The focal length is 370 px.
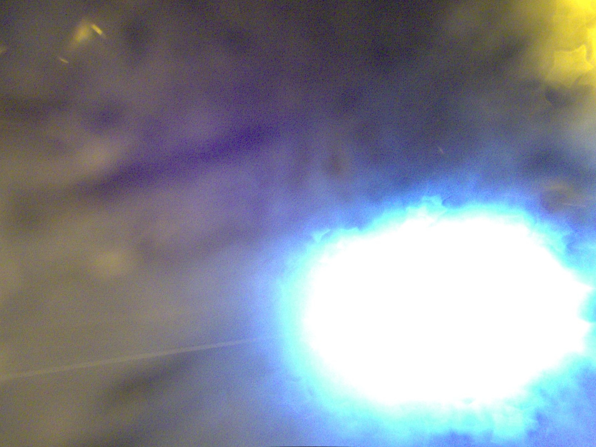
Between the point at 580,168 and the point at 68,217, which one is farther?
the point at 580,168

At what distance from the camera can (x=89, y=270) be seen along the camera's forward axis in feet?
17.8

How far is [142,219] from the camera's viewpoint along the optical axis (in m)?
5.87

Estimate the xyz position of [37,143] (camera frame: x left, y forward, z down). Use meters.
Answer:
(3.58, 5.20, -1.06)

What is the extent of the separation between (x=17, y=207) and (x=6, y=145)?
80 centimetres

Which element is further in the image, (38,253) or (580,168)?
(580,168)

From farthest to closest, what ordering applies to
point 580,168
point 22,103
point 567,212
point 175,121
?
point 580,168 > point 175,121 > point 22,103 > point 567,212

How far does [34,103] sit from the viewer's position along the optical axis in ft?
16.9

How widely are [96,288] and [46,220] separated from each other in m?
1.12

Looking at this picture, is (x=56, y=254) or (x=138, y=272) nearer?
(x=56, y=254)

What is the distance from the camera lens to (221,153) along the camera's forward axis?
643 cm

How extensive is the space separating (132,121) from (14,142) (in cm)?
149

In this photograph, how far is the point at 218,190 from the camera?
21.3 feet

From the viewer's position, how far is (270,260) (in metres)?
6.84

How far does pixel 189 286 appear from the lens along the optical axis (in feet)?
19.8

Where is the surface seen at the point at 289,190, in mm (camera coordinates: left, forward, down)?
(152, 7134, -622)

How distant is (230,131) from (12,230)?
339 cm

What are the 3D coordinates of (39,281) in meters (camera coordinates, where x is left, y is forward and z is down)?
(3.53, 5.15, 0.75)

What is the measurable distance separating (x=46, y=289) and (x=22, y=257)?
0.52 metres

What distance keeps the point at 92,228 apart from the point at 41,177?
91 cm

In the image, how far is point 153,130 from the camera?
19.2 feet

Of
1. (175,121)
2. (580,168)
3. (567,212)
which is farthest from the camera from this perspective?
(580,168)

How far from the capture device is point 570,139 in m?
11.4
